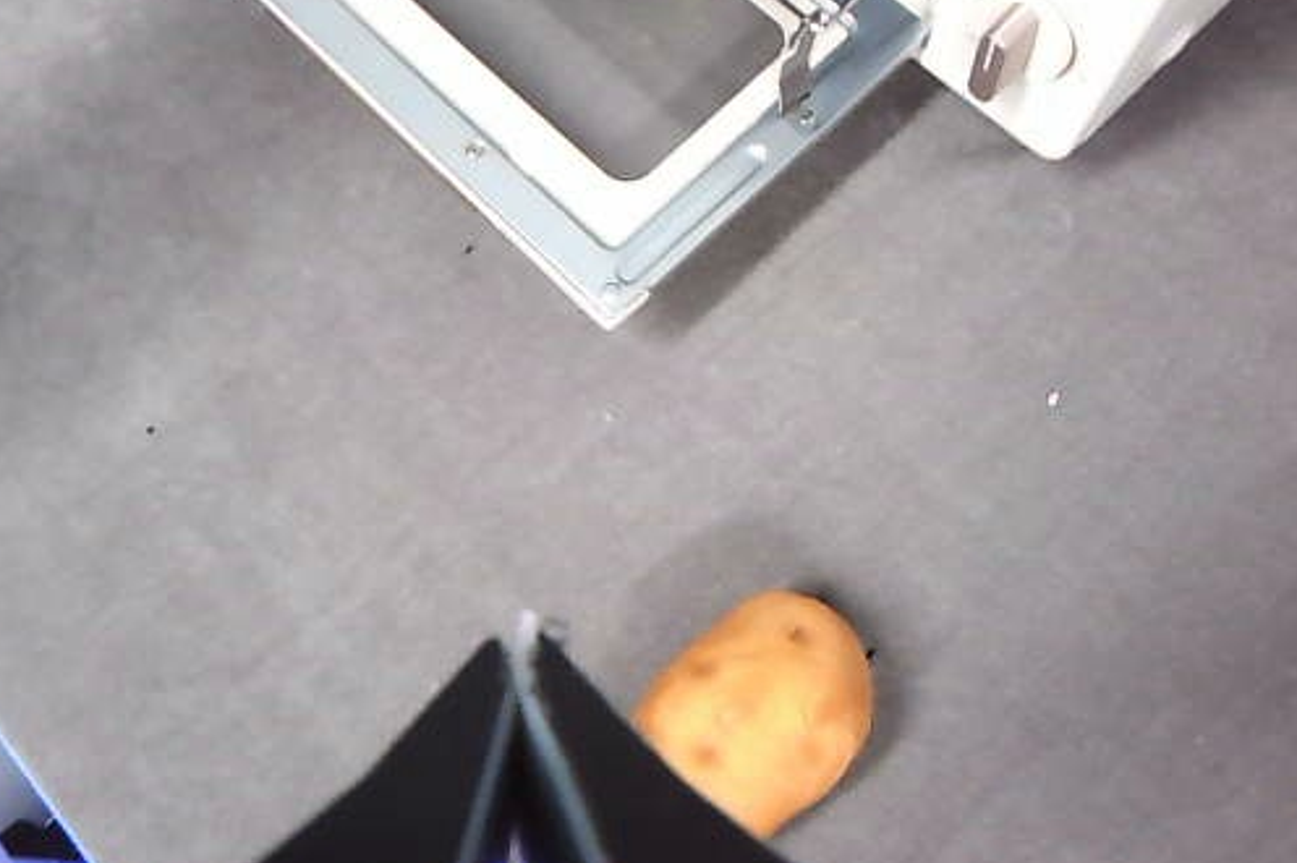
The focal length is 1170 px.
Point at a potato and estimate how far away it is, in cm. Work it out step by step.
Pixel: (757, 710)
Edges: (701, 636), (843, 778)
Apparent size = √((843 - 701)² + (778 - 636)²) = 201 px
Actual size ≈ 6.1 cm
Distance from the camera = focal length · actual size / apparent size = 1170 · 6.1 / 201 = 35.5 cm
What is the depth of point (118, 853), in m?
0.424
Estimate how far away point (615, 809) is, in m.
0.091
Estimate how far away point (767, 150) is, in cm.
42.6
